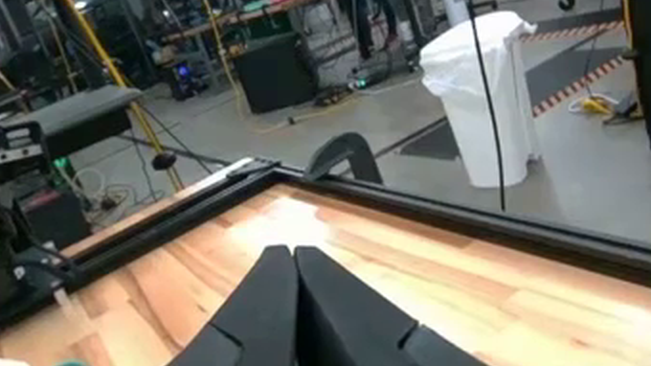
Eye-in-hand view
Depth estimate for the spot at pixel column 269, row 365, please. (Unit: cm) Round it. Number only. 6
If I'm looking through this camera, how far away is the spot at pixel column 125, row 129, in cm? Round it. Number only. 117
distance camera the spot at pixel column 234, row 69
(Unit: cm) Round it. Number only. 477
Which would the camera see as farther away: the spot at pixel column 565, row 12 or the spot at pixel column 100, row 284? spot at pixel column 565, row 12
